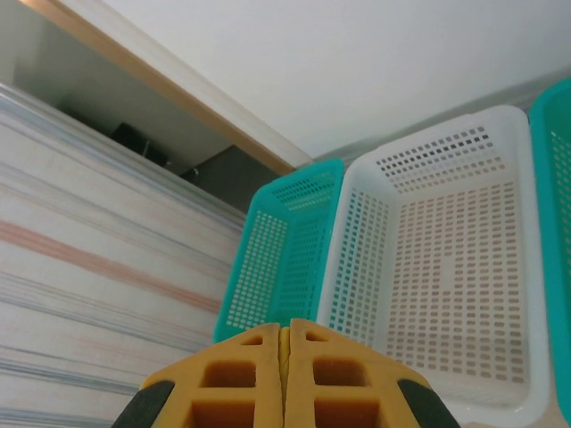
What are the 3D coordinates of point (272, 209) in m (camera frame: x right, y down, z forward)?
(-0.024, -0.004, 0.797)

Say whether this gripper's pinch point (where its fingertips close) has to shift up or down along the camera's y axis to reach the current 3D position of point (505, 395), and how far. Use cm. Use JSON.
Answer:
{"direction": "down", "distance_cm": 16.3}

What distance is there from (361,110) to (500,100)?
212mm

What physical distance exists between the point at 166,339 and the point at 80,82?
3.093m

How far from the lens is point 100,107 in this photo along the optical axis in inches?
132.44

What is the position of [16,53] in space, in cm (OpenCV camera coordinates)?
(-224.8, -133.8, 293.9)

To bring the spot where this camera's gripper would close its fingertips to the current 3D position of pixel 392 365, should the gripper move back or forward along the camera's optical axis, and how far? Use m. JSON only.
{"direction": "back", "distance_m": 0.025}

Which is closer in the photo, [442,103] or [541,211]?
[541,211]

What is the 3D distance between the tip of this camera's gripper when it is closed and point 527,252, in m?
0.330

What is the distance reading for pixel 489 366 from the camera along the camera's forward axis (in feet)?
1.309

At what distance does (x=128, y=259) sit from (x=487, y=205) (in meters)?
0.731

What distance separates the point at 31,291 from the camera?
683 millimetres

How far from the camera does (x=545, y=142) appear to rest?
363mm

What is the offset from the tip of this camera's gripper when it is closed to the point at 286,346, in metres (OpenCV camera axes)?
(0.000, -0.004, -0.016)

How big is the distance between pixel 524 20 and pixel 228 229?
785 mm

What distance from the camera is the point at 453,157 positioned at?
49.8 cm

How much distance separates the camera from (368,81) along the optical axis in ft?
1.827

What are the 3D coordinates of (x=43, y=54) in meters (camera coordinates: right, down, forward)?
(-1.996, -1.306, 2.896)

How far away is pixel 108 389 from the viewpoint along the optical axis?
0.737 metres

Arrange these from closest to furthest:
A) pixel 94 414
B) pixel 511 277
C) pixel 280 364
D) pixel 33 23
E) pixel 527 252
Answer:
pixel 280 364, pixel 527 252, pixel 511 277, pixel 94 414, pixel 33 23

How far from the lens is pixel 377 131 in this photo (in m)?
0.662

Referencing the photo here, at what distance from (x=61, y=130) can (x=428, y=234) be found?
765 mm

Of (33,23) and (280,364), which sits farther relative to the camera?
(33,23)

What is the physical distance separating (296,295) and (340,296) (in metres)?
0.202

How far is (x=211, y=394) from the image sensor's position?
0.197 feet

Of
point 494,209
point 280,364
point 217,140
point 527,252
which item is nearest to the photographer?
point 280,364

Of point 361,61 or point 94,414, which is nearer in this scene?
point 361,61
